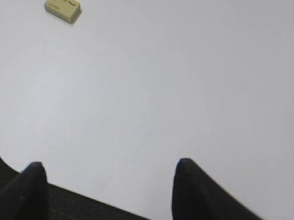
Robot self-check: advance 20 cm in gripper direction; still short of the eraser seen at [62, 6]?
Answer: yes
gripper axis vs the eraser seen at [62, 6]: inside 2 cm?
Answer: no
